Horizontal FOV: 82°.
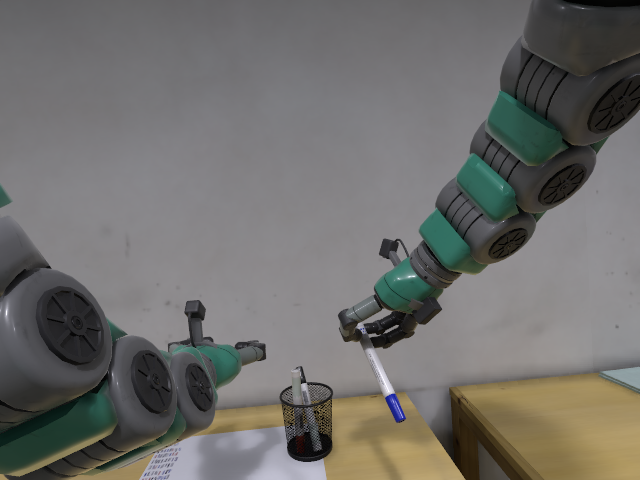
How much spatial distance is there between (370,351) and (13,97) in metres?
0.881

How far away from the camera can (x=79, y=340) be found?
208 millimetres

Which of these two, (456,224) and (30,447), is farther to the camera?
(456,224)

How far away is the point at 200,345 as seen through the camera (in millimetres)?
450

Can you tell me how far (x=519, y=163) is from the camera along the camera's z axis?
329 millimetres

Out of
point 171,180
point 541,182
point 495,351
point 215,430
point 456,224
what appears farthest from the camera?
point 495,351

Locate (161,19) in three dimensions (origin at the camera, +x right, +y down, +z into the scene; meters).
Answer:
(-0.338, -0.470, 0.789)

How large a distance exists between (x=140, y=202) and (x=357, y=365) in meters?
0.596

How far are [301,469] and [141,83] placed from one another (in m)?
0.809

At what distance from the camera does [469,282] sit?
849 mm

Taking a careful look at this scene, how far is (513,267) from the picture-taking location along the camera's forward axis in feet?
2.808

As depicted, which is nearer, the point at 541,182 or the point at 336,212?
the point at 541,182

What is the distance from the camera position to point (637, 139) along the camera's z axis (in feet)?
2.855

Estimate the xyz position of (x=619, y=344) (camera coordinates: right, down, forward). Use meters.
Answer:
(0.711, 0.248, 0.878)

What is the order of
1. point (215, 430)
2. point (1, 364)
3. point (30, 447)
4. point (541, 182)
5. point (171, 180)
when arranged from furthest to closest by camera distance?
point (171, 180) > point (215, 430) > point (541, 182) > point (30, 447) > point (1, 364)

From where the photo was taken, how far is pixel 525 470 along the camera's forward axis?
0.554 metres

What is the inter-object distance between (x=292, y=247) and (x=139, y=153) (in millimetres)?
384

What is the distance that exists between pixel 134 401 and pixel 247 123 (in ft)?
2.215

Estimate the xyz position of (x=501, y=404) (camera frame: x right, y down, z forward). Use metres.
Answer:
(0.370, 0.335, 0.754)

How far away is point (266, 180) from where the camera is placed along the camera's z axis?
0.812 m

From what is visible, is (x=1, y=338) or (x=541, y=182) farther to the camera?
(x=541, y=182)

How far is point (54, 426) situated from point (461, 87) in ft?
2.974

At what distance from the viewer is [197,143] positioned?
800 mm
